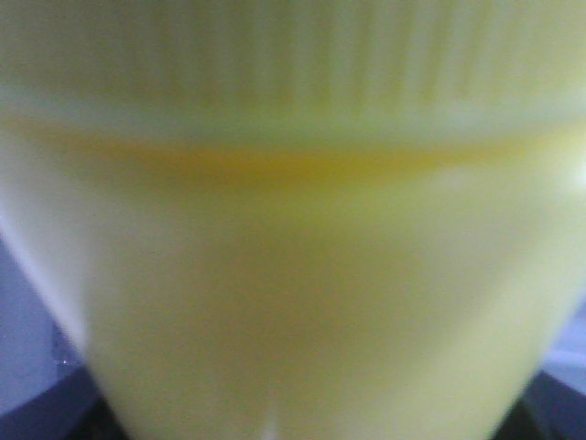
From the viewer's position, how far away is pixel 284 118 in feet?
0.480

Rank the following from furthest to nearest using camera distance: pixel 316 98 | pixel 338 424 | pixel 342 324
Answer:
pixel 316 98 → pixel 342 324 → pixel 338 424

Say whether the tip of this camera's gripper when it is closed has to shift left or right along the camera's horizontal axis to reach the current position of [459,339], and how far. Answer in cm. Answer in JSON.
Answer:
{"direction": "right", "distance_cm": 2.8}

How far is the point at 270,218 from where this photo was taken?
0.119 m

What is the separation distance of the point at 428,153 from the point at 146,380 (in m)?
0.119

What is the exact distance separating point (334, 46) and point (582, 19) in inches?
4.92

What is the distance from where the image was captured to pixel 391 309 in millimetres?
84

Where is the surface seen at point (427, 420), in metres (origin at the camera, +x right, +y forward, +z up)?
(0.019, 0.065, -0.030)

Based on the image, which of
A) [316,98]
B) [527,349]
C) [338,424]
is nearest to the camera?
[338,424]

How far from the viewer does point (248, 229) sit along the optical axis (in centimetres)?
11.5

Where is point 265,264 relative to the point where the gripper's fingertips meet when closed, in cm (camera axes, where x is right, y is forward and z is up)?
(-0.8, -2.2, 2.0)

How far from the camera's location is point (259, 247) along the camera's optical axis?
106 millimetres

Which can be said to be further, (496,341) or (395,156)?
(395,156)

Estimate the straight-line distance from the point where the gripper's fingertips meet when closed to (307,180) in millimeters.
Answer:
45

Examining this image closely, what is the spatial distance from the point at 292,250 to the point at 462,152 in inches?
3.53

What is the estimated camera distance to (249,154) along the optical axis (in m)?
0.142

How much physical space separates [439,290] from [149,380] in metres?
0.064

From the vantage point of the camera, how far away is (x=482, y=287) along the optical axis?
121mm

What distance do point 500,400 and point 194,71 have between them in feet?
0.402

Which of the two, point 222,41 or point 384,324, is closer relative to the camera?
point 384,324

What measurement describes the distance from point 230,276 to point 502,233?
0.328ft

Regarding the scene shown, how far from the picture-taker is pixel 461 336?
8.5 cm

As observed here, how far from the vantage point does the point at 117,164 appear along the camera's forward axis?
142 mm

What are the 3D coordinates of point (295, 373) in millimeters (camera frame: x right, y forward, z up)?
(1, 82, -30)

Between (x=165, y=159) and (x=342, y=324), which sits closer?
(x=342, y=324)

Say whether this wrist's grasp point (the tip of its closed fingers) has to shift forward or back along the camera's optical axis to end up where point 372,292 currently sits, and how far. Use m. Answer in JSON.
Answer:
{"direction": "back", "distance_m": 0.027}

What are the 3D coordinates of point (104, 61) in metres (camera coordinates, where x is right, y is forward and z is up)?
(-0.059, 0.144, 0.047)
